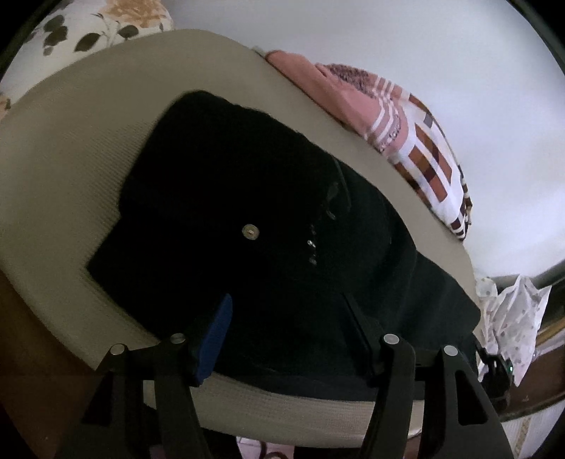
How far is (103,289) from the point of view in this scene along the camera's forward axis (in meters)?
0.10

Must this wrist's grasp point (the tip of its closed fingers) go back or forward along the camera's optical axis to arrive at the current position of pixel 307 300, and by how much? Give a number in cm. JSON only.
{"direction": "forward", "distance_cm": 2.5}

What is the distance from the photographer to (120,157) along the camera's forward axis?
144mm

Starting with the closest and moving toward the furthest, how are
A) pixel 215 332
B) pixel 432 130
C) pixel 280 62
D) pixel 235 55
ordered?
1. pixel 215 332
2. pixel 235 55
3. pixel 280 62
4. pixel 432 130

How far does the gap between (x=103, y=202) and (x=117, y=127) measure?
0.300ft

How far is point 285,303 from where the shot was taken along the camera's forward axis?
0.15m

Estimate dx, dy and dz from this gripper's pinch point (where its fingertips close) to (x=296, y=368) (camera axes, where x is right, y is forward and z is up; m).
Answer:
(0.010, 0.010, -0.062)

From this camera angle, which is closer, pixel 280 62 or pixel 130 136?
pixel 130 136

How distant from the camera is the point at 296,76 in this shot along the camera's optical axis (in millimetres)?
354

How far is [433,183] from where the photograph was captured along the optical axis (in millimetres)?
396

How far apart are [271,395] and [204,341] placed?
10.1 centimetres

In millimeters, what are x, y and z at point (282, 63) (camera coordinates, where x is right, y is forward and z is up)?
(-2, 356, 377)

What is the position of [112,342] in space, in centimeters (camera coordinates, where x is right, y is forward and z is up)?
(-11.3, 9.7, -6.8)

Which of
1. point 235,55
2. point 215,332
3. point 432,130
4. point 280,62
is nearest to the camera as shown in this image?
point 215,332

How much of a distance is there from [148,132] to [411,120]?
1.620ft

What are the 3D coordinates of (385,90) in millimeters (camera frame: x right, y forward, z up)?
(263, 421, 385)

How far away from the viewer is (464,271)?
1.624ft

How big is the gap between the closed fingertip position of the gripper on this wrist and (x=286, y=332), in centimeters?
3.6

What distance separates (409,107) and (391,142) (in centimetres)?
19.0

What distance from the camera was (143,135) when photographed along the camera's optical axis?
16.3 cm

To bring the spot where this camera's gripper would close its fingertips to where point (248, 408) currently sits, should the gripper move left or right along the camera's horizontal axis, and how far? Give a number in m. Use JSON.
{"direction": "left", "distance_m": 0.025}

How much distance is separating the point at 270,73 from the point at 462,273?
716mm

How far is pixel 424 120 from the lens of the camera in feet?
1.35

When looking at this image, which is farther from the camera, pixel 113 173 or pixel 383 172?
pixel 383 172

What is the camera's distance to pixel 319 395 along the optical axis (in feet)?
0.48

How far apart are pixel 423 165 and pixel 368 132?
143 mm

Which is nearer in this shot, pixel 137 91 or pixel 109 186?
pixel 109 186
